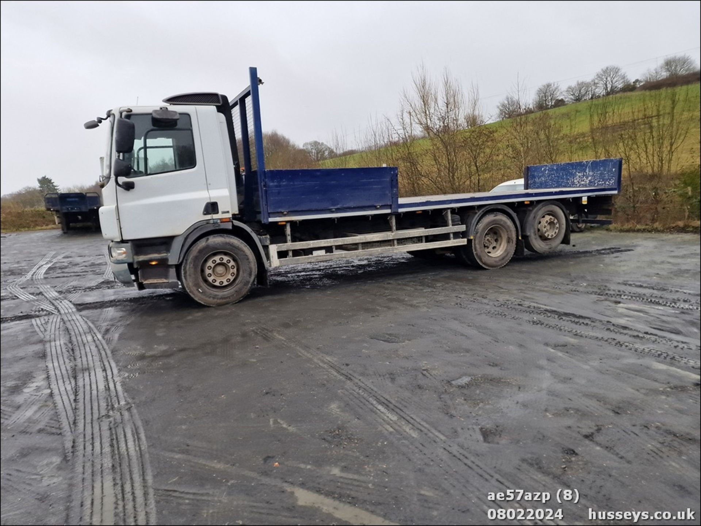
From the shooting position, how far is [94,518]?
230 cm

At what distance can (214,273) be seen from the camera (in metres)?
6.90

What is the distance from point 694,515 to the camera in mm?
2125

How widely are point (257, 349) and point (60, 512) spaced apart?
2.59m

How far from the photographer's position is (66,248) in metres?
17.1

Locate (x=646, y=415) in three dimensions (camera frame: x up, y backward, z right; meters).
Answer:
(-1.04, -3.07, 2.01)

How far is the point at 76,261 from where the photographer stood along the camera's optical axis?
1344 cm

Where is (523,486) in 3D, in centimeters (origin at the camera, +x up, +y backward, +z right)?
(-121, -246, 94)

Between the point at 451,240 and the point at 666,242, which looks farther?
the point at 666,242

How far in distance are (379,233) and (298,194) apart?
1684mm

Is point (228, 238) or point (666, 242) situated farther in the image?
point (666, 242)

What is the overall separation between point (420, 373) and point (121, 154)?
496cm

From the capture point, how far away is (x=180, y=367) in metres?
4.47

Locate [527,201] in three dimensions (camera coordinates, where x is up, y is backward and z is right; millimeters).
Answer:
(1247, -9188, 3589)

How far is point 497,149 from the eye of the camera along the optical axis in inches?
655

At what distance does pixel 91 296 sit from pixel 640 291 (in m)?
9.11

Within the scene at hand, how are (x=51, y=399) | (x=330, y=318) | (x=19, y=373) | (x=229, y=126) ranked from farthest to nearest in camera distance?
(x=229, y=126) → (x=330, y=318) → (x=51, y=399) → (x=19, y=373)

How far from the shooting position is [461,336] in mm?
4945

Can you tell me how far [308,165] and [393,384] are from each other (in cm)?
723

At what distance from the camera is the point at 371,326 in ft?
17.9

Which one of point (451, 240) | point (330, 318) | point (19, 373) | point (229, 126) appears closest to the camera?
point (19, 373)

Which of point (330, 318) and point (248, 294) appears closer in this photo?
point (330, 318)

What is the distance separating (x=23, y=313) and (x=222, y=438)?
5.52 meters
